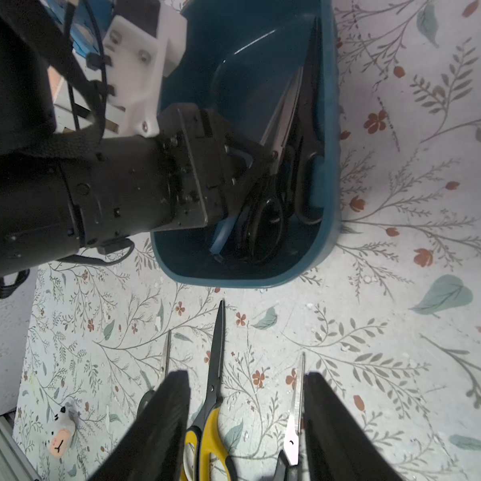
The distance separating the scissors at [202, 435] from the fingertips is 0.207 m.
